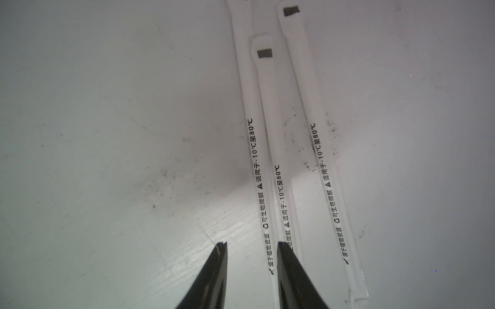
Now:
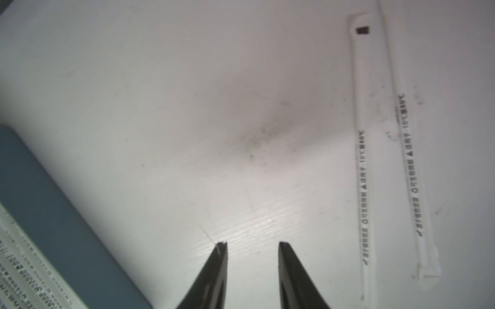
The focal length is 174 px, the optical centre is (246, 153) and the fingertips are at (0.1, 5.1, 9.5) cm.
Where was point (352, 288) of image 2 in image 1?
out of view
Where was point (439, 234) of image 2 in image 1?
[364, 259]
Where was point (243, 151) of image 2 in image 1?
[143, 201]
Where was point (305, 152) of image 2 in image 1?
[219, 195]
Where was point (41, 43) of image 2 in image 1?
out of view
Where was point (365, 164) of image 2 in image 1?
[285, 201]
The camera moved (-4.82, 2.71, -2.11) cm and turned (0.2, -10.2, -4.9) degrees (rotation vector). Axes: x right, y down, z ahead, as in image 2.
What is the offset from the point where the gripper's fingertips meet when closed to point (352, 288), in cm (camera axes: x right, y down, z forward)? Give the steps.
Same point in image 1: out of view, so can't triangulate
Depth ≈ 16.3 cm
Right of the camera ≈ 9.9 cm
Down from the camera ≈ 11.8 cm
Offset = (right, down, depth) − fingertips = (9.9, 11.8, 16.3) − (0.1, 5.1, 9.5) = (9.8, 6.7, 6.8) cm
Between the fingers? no
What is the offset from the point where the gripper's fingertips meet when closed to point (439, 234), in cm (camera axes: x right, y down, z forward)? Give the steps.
Same point in image 1: (364, 259)
Lens distortion: small
With the camera's turn undone = (364, 259) rotated by (-0.2, 10.2, 4.9) degrees = (405, 289)
Disparity in y = 289 − 234 = 55 px
Pixels from centre = 289 − 153 = 136 px
Depth = (focal length × move down − pixels from centre × move ahead) / disparity = (174 × 2.71 − 136 × (-2.11)) / 55 = (471.54 − (-286.96)) / 55 = 758.5 / 55 = 13.8 cm
Right of the camera ≈ 15.4 cm
Down from the camera ≈ 6.0 cm
Offset = (right, down, depth) − fingertips = (15.4, 6.0, 13.8) − (0.1, 5.1, 9.5) = (15.3, 0.9, 4.3) cm
Between the fingers? no
